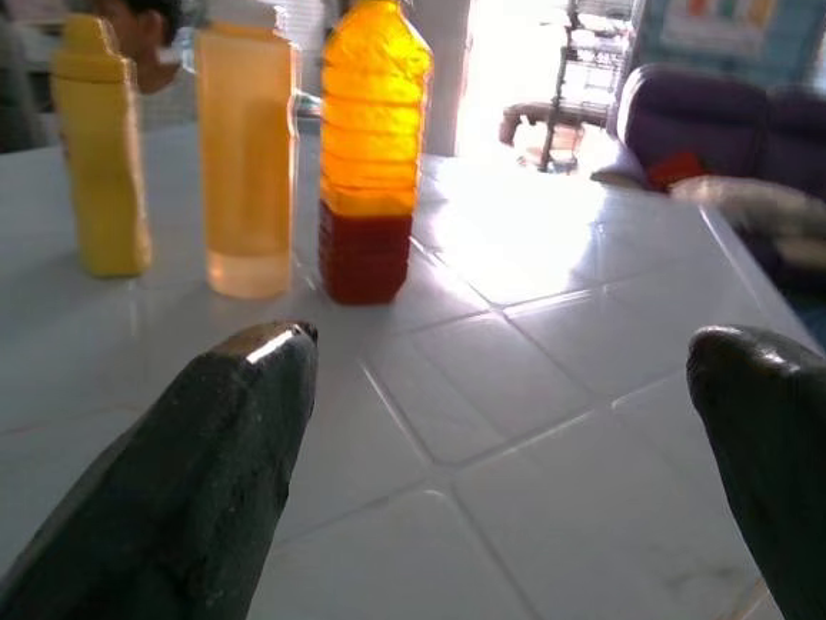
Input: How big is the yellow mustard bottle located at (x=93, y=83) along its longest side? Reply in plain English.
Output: Along its longest axis, the yellow mustard bottle located at (x=93, y=83) measures 15.1 cm.
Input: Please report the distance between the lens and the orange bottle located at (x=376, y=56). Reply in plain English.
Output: In this image, the depth of the orange bottle located at (x=376, y=56) is roughly 32.6 cm.
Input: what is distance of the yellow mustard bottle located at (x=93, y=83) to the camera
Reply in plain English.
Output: From the lens, the yellow mustard bottle located at (x=93, y=83) is about 32.6 cm away.
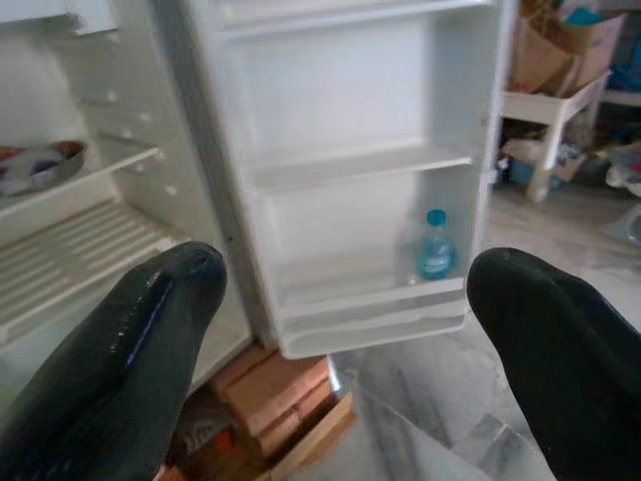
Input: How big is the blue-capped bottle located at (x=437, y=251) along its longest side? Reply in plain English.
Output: Along its longest axis, the blue-capped bottle located at (x=437, y=251) measures 12.2 cm.
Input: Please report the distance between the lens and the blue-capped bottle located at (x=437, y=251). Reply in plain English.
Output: In this image, the depth of the blue-capped bottle located at (x=437, y=251) is roughly 68.4 cm.
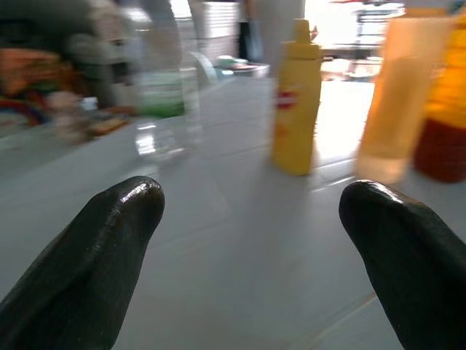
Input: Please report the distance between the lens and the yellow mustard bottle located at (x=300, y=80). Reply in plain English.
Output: In this image, the depth of the yellow mustard bottle located at (x=300, y=80) is roughly 28.9 cm.
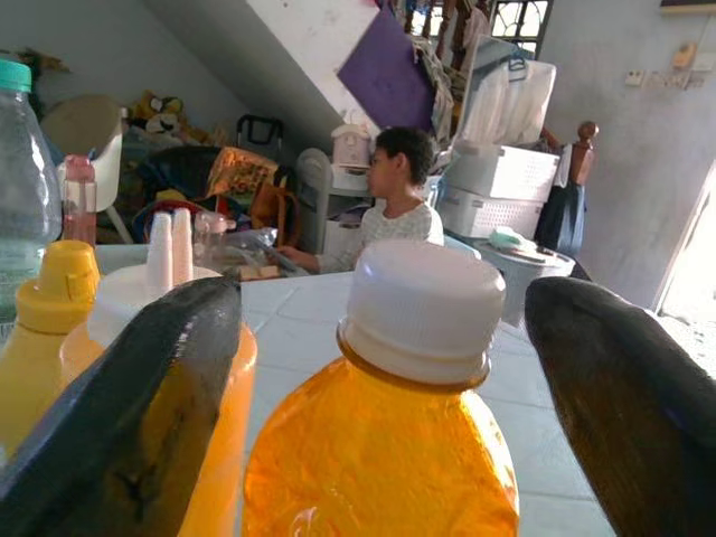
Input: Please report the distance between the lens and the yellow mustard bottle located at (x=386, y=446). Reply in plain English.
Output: In this image, the depth of the yellow mustard bottle located at (x=386, y=446) is roughly 8.6 cm.
